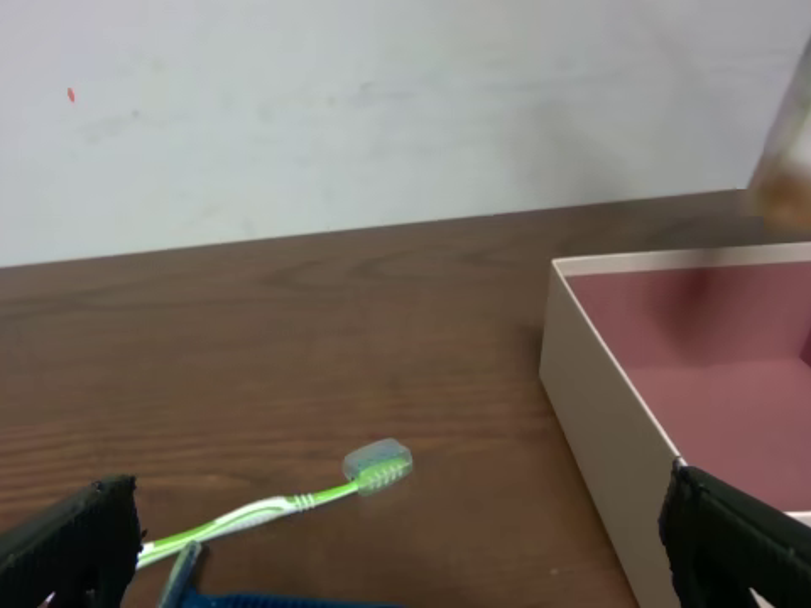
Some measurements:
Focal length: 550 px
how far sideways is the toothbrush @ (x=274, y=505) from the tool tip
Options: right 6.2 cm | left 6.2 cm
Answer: left 6.2 cm
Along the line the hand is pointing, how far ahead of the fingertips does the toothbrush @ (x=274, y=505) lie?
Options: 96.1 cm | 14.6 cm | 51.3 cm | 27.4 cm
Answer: 14.6 cm
